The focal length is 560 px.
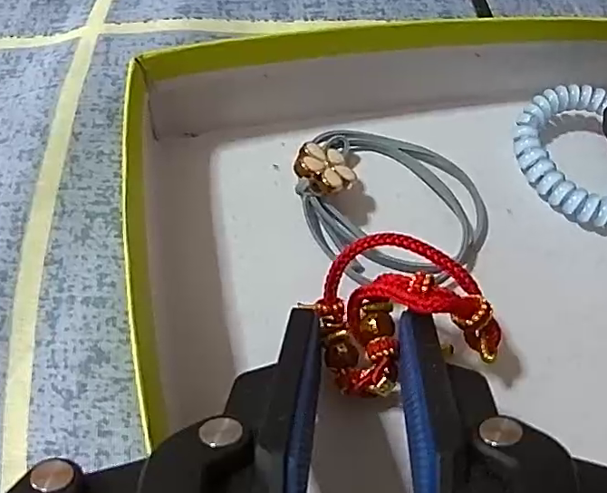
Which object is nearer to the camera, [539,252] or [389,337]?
[389,337]

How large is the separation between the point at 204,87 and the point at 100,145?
39mm

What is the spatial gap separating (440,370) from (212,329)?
6.3 cm

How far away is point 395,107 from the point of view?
0.571ft

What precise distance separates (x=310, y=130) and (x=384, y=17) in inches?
2.67

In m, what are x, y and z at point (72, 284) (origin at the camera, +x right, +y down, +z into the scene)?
(-0.062, 0.011, 0.141)

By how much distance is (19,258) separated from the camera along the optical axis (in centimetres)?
14.3

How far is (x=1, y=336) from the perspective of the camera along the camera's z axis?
0.131m

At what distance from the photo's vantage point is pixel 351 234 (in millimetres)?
151

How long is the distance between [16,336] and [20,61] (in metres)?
0.108

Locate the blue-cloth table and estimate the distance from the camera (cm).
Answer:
(4, 120), 16.6 cm

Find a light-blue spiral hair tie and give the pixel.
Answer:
(583, 192)

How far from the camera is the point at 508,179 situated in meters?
0.165

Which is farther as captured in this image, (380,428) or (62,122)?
(62,122)

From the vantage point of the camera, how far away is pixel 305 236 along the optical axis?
0.500ft

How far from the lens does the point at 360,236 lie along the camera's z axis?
0.497ft

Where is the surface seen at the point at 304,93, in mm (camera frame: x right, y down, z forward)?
(0, -46, 163)

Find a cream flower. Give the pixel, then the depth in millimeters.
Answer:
[393, 210], 157 millimeters

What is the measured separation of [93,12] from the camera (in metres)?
0.195

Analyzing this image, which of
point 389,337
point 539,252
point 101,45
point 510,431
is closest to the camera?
point 510,431
